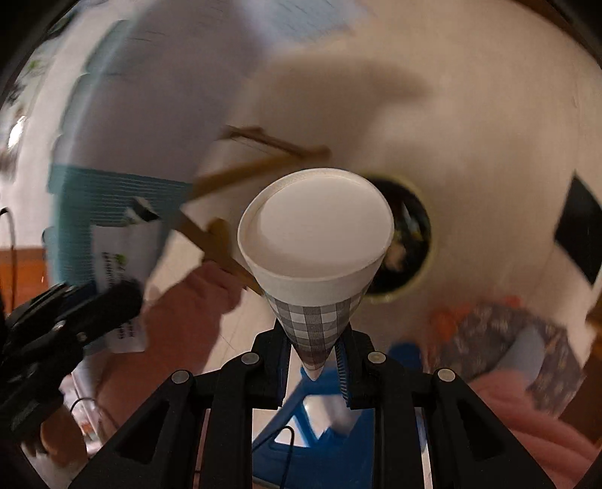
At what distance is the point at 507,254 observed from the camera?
0.445 metres

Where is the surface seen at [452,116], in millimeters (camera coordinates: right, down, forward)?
(421, -420, 491)

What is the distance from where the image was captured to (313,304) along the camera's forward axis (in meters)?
0.062

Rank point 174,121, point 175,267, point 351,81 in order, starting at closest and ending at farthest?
point 174,121
point 351,81
point 175,267

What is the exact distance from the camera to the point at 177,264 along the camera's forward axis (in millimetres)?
1137

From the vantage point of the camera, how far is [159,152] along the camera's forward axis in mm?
186

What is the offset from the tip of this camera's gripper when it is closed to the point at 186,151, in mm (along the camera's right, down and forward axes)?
(-143, -160, 88)

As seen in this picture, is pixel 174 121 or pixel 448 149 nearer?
pixel 174 121

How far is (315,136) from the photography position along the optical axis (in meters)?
0.713

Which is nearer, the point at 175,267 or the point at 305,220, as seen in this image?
the point at 305,220

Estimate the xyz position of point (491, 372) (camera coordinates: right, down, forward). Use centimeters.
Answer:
(26.2, 16.4, 22.4)

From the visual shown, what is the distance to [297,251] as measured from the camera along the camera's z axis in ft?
0.192

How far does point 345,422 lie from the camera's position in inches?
26.26

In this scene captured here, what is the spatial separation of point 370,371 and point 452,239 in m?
0.582

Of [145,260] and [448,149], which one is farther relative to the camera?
[448,149]

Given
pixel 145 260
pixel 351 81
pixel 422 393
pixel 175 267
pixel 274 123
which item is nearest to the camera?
pixel 422 393

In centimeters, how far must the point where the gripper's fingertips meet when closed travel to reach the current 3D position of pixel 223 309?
44.8

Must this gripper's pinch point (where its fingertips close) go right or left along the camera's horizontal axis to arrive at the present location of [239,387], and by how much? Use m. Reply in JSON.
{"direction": "left", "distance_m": 0.024}

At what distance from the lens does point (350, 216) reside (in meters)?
0.062

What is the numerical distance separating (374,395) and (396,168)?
2.124 ft

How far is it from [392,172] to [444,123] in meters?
0.235

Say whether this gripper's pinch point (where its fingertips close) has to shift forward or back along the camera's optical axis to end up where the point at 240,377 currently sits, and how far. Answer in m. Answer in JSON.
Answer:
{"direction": "back", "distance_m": 0.061}

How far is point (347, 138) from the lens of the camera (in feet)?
2.161

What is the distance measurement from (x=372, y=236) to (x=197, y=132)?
0.254 m

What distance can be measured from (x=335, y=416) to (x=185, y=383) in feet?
2.700

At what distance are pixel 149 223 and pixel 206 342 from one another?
0.993 ft

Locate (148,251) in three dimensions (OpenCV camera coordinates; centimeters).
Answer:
(-22.4, -0.9, 26.2)
